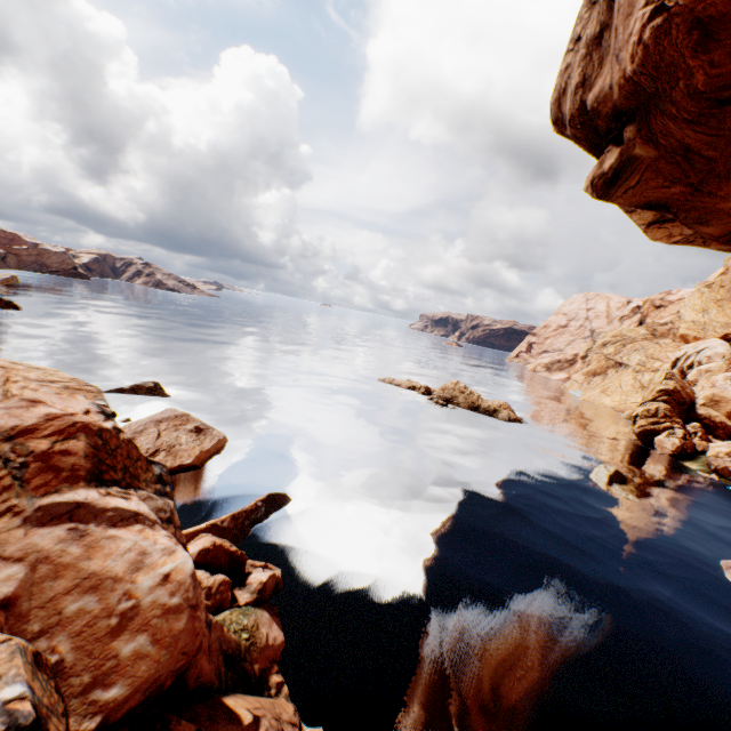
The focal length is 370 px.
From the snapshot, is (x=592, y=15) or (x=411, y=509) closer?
(x=411, y=509)

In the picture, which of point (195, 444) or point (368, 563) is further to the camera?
point (195, 444)

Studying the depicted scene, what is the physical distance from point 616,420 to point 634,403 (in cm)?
1139

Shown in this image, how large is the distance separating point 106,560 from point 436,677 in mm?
8944

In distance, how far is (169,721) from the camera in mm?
4547

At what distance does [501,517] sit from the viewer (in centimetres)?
1812

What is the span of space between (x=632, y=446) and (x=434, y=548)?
34564 mm

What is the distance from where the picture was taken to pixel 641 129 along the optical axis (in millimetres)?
16844

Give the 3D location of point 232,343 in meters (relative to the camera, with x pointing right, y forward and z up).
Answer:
(-19.20, 52.75, 3.21)

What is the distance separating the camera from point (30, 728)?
2.85 metres

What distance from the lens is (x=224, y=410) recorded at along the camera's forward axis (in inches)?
998

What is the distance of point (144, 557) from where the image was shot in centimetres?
470

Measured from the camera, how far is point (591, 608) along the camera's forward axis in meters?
13.0

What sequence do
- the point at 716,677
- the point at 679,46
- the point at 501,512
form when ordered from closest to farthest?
the point at 716,677 → the point at 679,46 → the point at 501,512

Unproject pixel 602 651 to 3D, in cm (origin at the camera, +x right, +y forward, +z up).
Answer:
(728, 1123, -879)

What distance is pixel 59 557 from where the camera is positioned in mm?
4309

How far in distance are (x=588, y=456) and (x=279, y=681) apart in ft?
103

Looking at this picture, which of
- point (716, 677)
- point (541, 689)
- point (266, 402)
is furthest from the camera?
point (266, 402)

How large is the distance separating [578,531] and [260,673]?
1645cm

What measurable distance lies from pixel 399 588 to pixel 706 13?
2163 centimetres

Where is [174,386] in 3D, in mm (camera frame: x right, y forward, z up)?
(-14844, 28359, -1640)

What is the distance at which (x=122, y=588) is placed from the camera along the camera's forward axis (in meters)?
4.38

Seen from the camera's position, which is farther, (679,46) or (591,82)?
(591,82)
